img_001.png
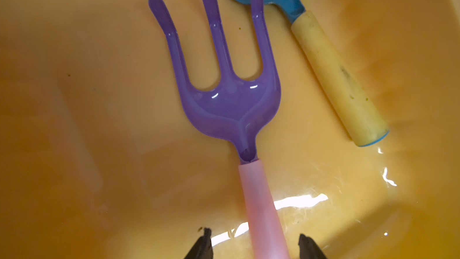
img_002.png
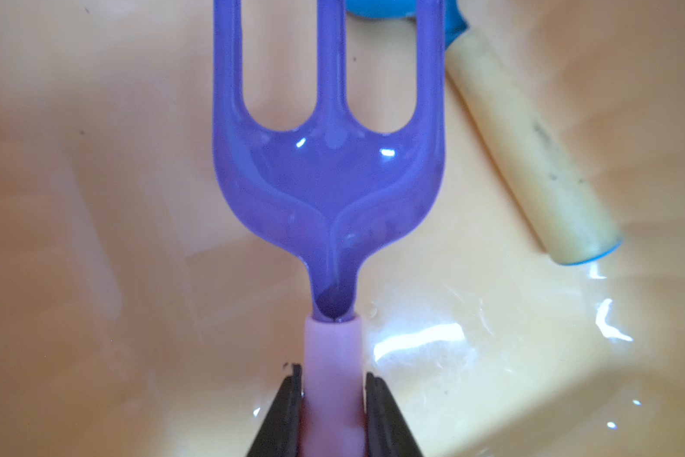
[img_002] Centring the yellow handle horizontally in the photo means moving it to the left.
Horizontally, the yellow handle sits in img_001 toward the right.
